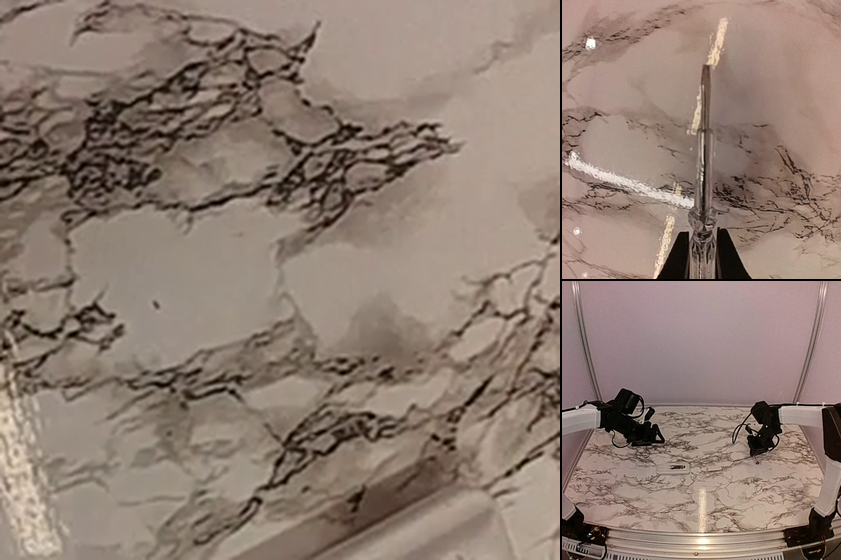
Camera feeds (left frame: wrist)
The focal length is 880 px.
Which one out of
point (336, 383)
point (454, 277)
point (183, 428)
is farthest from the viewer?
point (454, 277)

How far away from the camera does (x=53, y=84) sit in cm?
22.0

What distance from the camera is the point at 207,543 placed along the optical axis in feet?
0.710

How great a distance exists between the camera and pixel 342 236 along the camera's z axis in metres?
0.248

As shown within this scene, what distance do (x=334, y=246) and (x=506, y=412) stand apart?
0.076 m

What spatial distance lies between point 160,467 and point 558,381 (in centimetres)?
13.5

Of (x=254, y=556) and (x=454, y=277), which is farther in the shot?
(x=454, y=277)

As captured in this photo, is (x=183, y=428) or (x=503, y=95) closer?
(x=183, y=428)

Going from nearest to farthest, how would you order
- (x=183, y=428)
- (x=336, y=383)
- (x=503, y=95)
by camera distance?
(x=183, y=428) < (x=336, y=383) < (x=503, y=95)

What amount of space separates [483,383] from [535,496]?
4.1 centimetres

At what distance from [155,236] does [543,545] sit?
15.3 centimetres

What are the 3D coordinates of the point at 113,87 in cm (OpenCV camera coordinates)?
(-4.4, -5.1, 22.7)

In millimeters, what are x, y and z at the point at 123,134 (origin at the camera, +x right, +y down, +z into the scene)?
(-41, -38, 227)

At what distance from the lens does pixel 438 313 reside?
0.258m

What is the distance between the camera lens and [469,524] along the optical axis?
0.228m

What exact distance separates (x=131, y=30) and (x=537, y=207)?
0.463ft

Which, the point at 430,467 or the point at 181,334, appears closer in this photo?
the point at 181,334

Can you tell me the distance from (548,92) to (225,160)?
126 millimetres

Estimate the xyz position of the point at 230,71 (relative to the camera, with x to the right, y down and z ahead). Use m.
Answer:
(-0.014, -0.058, 0.243)

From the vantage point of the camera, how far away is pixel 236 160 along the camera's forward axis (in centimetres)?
23.9

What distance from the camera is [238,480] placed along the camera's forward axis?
0.730ft

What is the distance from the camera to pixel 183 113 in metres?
0.235

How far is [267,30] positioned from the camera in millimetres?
250
